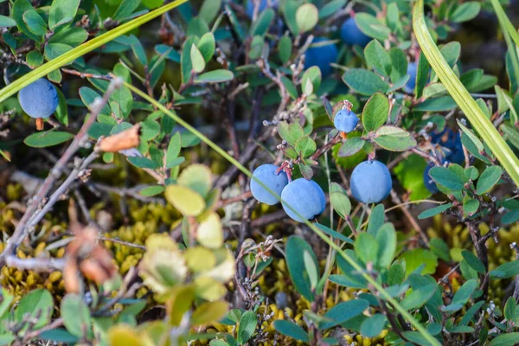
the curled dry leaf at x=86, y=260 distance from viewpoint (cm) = 13.1
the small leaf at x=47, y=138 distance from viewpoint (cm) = 19.2
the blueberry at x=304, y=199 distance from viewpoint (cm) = 15.8
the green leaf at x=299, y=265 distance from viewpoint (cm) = 14.7
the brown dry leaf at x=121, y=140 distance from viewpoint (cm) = 13.9
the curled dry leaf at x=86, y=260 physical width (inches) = 0.4
